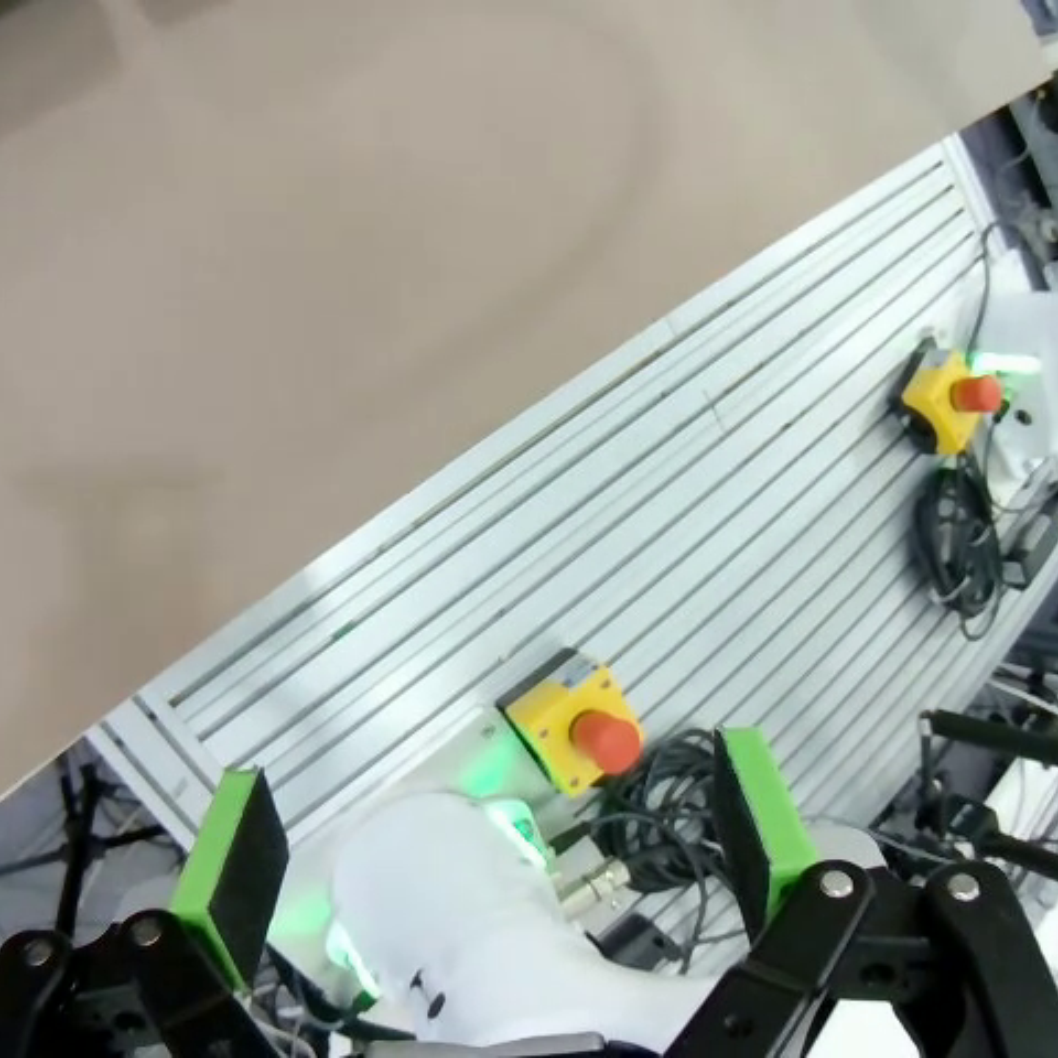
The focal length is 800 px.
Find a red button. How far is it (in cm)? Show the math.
Pixel: (605, 739)
Opposite edges: (580, 714), (635, 762)
Size in the image = sqrt((635 - 580)**2 + (762 - 714)**2) = 73 px
Physical size ~ 5.1 cm
Depth = focal length * physical size / size in the image = 800 * 5.1 / 73 = 55.9 cm
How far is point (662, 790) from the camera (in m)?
0.644
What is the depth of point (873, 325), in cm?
70.6
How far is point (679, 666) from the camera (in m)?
0.655
